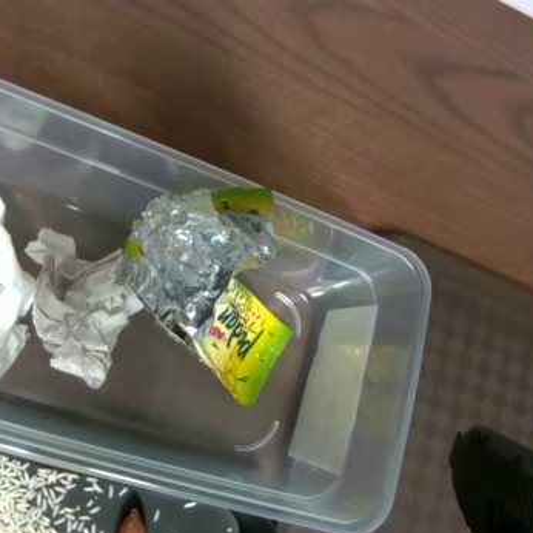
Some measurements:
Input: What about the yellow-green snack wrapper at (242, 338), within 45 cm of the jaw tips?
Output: Yes
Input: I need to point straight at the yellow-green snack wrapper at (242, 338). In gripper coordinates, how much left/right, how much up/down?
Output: 1.8 cm to the right; 9.0 cm down
